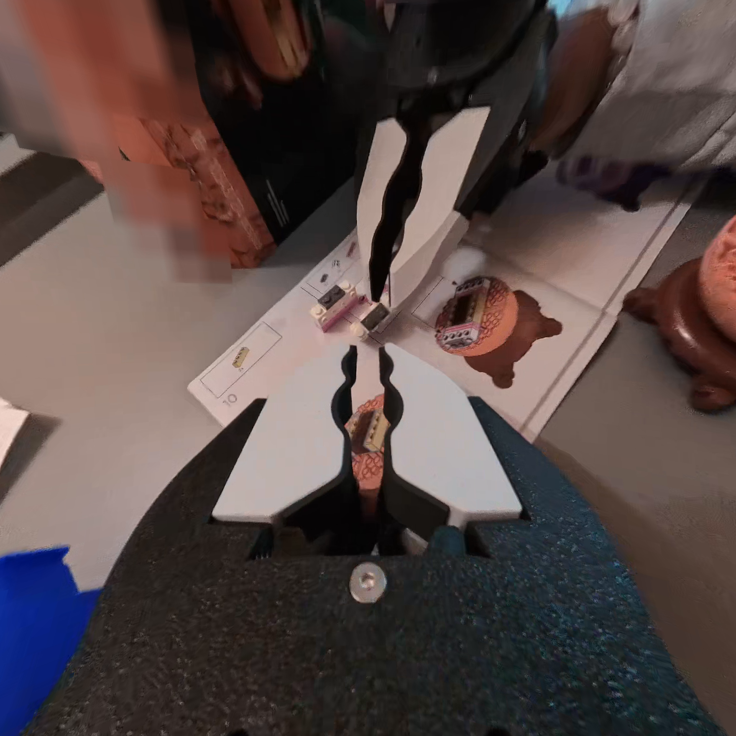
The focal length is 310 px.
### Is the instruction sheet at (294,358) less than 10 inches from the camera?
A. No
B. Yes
B

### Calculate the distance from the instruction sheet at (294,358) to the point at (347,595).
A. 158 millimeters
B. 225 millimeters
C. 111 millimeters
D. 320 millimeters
A

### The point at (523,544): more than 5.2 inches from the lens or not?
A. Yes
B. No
B

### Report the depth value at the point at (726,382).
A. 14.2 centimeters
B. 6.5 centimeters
A

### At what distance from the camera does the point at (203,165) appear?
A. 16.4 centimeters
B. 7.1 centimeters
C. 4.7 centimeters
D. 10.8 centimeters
A

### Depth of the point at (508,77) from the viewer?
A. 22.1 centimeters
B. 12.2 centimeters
B

